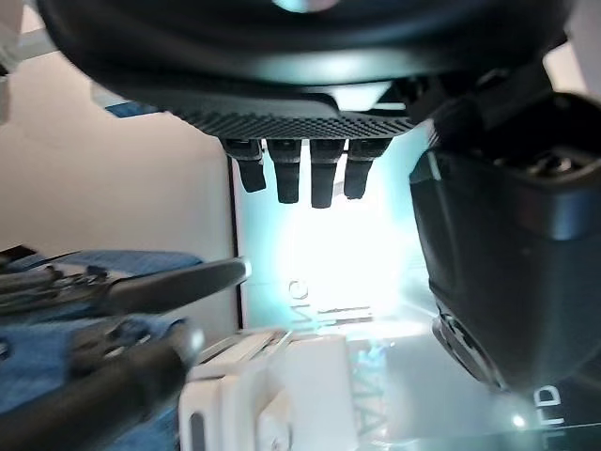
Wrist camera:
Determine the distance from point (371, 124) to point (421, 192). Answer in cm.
About 2.6 centimeters apart.

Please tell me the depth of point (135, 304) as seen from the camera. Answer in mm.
Depth: 282 millimeters.

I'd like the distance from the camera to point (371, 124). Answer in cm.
Roughly 7.9 centimeters from the viewpoint.

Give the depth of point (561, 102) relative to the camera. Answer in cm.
4.4 centimeters from the camera.

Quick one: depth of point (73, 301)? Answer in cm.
Depth: 22.8 centimeters.

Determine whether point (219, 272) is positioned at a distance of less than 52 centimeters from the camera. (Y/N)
Y.

